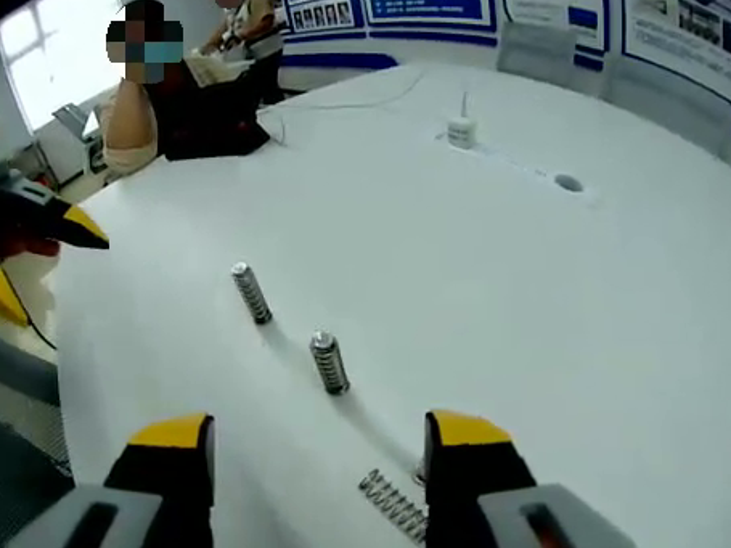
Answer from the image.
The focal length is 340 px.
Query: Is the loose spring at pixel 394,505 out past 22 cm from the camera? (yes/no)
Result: no
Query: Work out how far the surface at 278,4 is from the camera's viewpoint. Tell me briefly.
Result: Looks like 273.2 cm.
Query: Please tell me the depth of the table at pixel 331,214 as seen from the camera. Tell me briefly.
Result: 36.2 cm or so.
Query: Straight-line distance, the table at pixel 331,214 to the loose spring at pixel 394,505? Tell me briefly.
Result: Around 28.7 cm.
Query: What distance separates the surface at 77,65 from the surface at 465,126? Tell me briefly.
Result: About 442.9 cm.
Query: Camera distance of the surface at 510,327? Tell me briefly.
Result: Depth: 23.7 cm.
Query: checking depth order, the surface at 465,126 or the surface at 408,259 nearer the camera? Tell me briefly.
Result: the surface at 408,259
